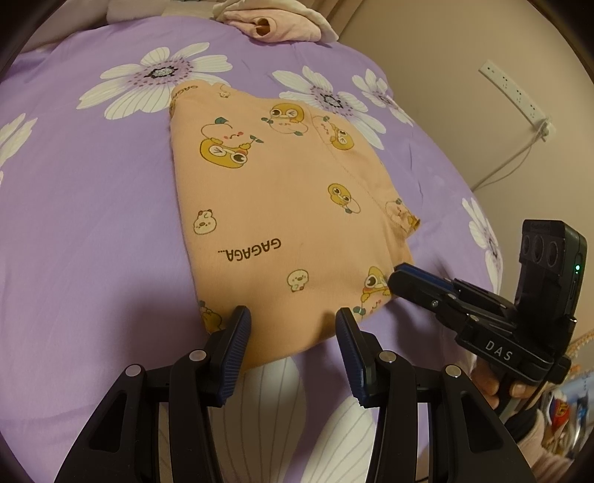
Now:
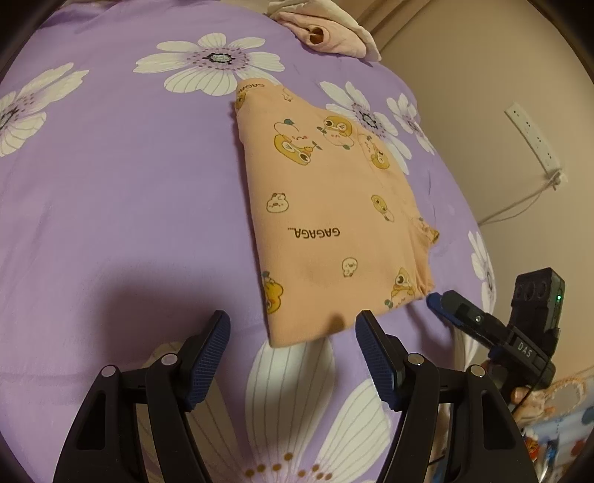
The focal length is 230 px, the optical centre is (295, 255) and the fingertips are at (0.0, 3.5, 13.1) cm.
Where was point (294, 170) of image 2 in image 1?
[225, 177]
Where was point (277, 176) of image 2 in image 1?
[203, 190]
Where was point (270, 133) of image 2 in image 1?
[196, 140]
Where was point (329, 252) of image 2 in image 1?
[269, 269]
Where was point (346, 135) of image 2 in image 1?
[298, 121]
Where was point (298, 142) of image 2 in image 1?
[231, 141]
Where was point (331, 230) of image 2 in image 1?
[270, 242]
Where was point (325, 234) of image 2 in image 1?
[262, 249]
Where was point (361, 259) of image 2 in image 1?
[314, 268]
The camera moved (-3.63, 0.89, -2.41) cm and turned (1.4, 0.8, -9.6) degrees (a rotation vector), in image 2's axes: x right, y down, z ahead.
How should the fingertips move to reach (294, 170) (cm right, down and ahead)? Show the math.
Same point in image 1: (225, 177)
Lens distortion: too large to triangulate
Depth: about 15.3 cm
Right of the camera: about 0.0 cm
Down from the camera: about -6.0 cm
Offset = (right, down, depth) - fingertips = (0.0, -6.0, 15.3) - (0.0, 3.5, 13.1) = (0.0, -9.5, 2.2) cm
Would closing now pinch that exact spot? no
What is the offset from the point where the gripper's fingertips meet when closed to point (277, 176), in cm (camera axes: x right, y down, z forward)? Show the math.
Same point in image 1: (203, 190)
Lens distortion: too large to triangulate
Depth: about 14.6 cm
Right of the camera: about -1.2 cm
Down from the camera: about -5.2 cm
Offset = (right, down, depth) - fingertips = (-1.2, -5.2, 14.6) - (0.0, 3.5, 13.1) = (-1.2, -8.7, 1.5) cm
Would closing now pinch that exact spot? no
